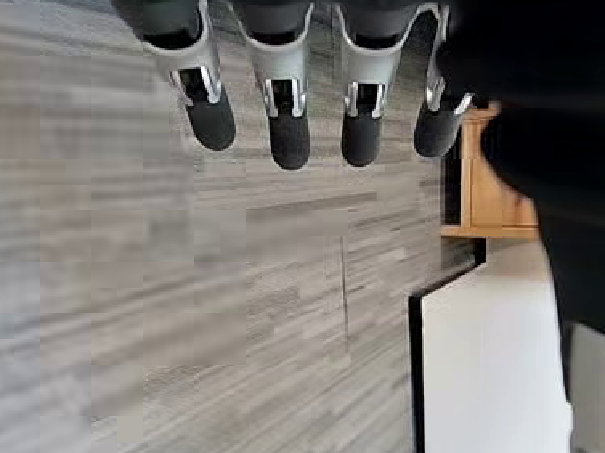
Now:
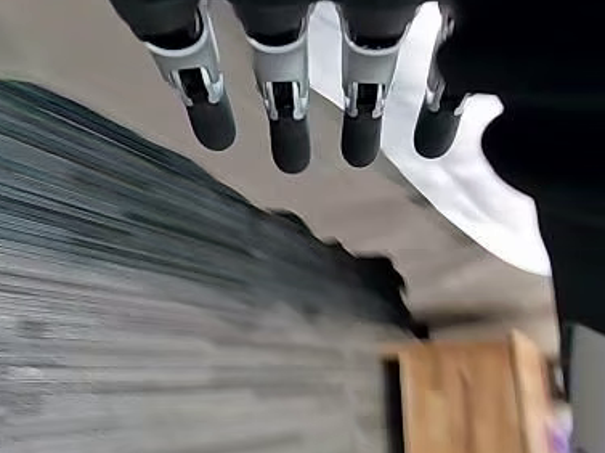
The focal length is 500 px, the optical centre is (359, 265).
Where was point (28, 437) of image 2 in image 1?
[209, 188]
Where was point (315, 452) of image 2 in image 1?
[386, 210]
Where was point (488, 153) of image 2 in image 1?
on the gripper
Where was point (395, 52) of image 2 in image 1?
on the gripper
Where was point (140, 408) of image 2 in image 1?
[270, 172]
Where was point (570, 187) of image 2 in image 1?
on the gripper
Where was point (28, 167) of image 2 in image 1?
out of view
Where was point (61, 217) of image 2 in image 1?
hidden
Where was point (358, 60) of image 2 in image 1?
on the gripper
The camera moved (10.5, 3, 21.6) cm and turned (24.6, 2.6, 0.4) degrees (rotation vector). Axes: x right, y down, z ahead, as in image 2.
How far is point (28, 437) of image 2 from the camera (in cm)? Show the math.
In image 1: (209, 188)
Lens distortion: small
Without the rotation = (209, 188) rotated by (-24.6, -2.6, -0.4) degrees = (179, 409)
Shift in x = 179 - 28 = 151 px
Pixels from centre = 179 - 359 = -180 px
Depth = (focal length * move right - pixels from centre * move ahead) / shift = (500 * 10.5 - (-180) * 21.6) / 151 = (5250 - (-3888)) / 151 = 9138 / 151 = 60.5 cm
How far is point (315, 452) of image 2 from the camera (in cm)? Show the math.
In image 1: (386, 210)
Lens distortion: small
Without the rotation = (386, 210) rotated by (-24.6, -2.6, -0.4) degrees = (364, 430)
Shift in x = 364 - 315 = 49 px
Pixels from centre = 364 - 359 = 5 px
Depth = (focal length * move right - pixels from centre * move ahead) / shift = (500 * 10.5 - 5 * 21.6) / 49 = (5250 - 108) / 49 = 5142 / 49 = 104.9 cm
